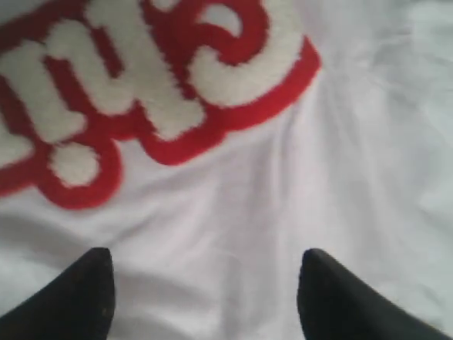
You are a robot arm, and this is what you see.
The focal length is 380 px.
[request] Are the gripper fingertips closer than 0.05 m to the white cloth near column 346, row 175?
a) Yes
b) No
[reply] b) No
